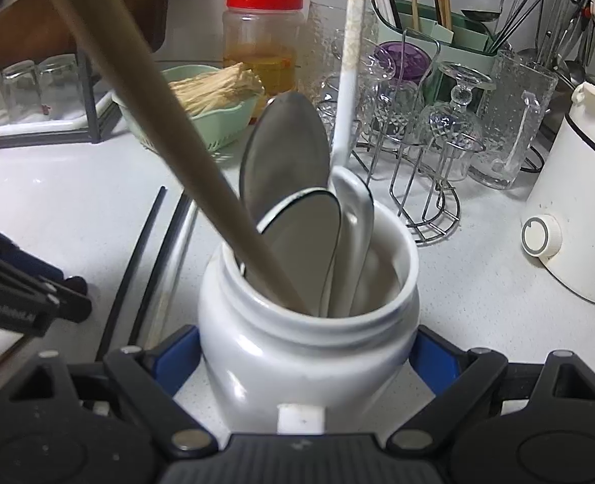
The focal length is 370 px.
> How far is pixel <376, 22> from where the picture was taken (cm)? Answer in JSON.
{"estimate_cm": 37.7}
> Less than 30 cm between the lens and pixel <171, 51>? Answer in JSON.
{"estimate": false}
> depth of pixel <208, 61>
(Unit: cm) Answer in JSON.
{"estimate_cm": 49.2}
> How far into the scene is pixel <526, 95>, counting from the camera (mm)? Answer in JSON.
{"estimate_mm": 320}
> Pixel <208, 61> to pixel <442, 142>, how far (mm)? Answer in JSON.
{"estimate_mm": 352}
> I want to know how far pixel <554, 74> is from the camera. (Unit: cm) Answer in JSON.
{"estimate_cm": 32.2}
